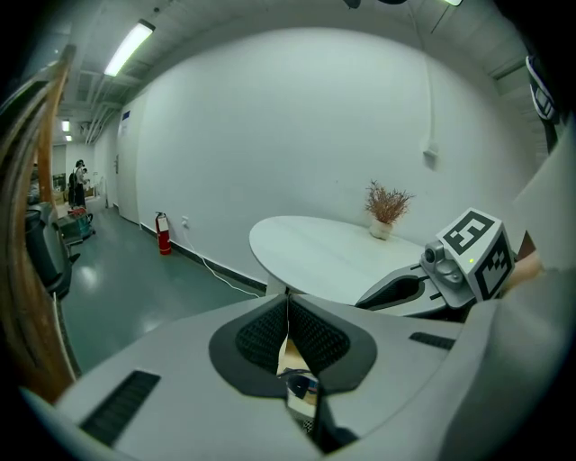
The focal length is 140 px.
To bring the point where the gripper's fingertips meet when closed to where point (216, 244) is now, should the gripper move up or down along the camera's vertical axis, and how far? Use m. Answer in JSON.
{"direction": "down", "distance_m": 0.095}

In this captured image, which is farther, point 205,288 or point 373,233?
point 205,288

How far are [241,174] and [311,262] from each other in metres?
0.792

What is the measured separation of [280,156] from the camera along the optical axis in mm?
770

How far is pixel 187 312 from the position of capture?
77.9 cm

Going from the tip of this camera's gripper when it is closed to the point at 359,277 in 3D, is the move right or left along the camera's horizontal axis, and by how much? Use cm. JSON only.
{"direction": "right", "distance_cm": 16.2}

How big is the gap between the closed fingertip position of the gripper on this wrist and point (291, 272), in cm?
16.2

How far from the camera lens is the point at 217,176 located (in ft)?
3.005

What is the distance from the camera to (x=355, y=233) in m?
0.600

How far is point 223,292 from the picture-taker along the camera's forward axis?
102.8 cm

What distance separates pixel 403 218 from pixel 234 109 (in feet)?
4.324

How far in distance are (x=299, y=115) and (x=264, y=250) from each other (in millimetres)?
806

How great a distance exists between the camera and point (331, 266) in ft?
1.013

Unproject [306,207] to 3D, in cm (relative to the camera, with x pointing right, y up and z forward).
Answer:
(12.7, 12.1, 81.9)

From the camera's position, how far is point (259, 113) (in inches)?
28.16

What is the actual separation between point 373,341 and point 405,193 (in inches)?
36.53

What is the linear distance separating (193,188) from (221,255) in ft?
2.048

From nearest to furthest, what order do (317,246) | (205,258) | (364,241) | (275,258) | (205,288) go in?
(275,258), (317,246), (364,241), (205,288), (205,258)

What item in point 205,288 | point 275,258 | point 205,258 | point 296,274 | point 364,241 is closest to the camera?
point 296,274

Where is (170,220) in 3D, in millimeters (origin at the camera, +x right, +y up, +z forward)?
(-1232, 77, 1204)

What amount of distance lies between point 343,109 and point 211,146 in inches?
36.21

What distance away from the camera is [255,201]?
89.3 centimetres

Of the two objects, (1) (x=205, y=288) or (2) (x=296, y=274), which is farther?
(1) (x=205, y=288)

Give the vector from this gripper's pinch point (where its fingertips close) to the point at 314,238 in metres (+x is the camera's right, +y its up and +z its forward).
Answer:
(0.092, 0.016, 0.353)

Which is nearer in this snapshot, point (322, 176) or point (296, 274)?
point (296, 274)

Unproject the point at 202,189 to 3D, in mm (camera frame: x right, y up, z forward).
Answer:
(-677, 307, 984)

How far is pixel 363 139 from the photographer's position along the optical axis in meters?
0.624
